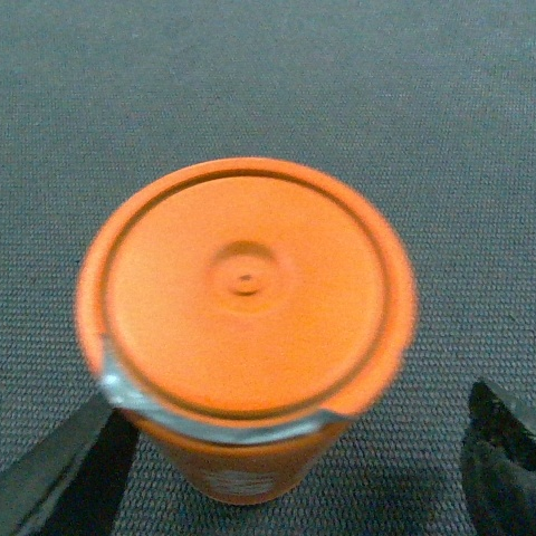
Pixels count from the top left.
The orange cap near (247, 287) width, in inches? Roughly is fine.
Around 2 in, I'd say.
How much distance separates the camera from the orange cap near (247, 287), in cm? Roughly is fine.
I'd estimate 6 cm.
